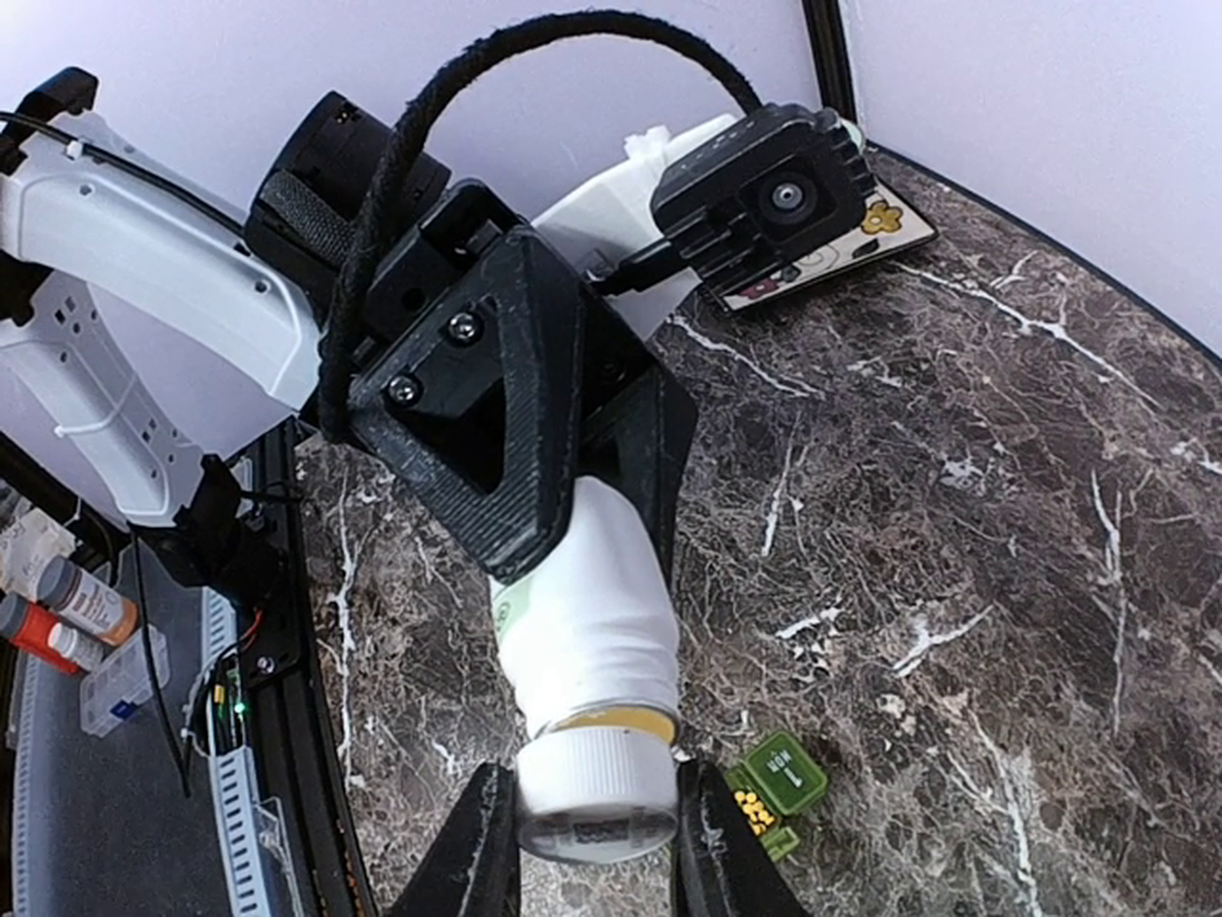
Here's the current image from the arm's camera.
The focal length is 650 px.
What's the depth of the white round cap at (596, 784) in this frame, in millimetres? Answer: I'd estimate 80 mm.
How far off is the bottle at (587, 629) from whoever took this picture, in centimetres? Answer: Its depth is about 9.6 cm.
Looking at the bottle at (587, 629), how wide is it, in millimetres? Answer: I'd put it at 26 mm.
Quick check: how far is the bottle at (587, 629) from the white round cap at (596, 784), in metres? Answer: Looks like 0.024 m.
